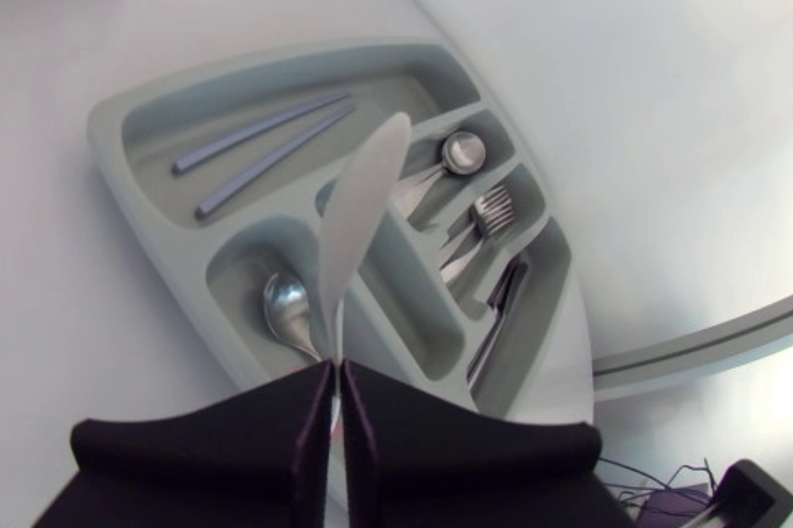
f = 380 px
- Longest visible extent of the lone spoon (millimetres)?
- It's about 38mm long.
- Not the length, the width: how wide is the lone spoon (millimetres)?
- It measures about 21mm.
- Identify whichever of the lone spoon and the drawer organizer lies farther from the camera.
- The lone spoon is more distant.
